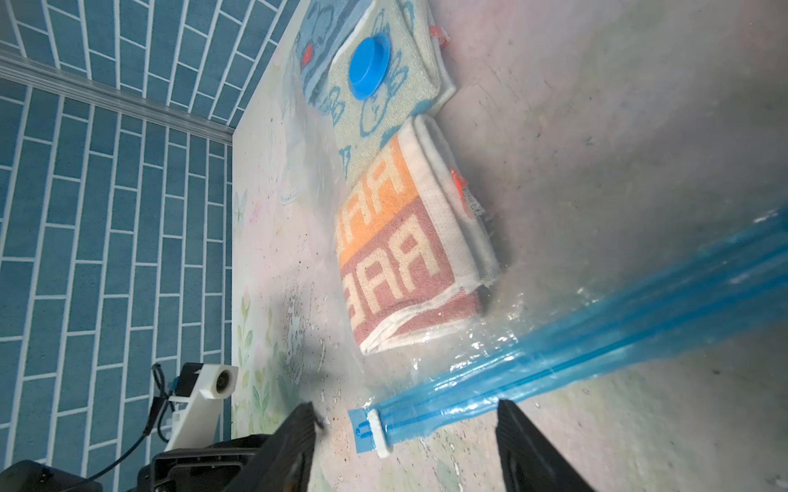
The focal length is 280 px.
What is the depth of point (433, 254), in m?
0.182
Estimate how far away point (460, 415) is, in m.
0.193
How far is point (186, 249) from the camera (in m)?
0.635
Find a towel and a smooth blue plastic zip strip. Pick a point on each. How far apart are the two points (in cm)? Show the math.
Towel: pixel (414, 248), depth ≈ 19.4 cm
Smooth blue plastic zip strip: pixel (720, 294), depth ≈ 11.1 cm
Offset across the image ≈ 12.0 cm
Depth offset = 19.4 − 11.1 = 8.3 cm
Total distance = √(offset across the image² + depth offset²) = √(12.0² + 8.3²) = 14.6 cm
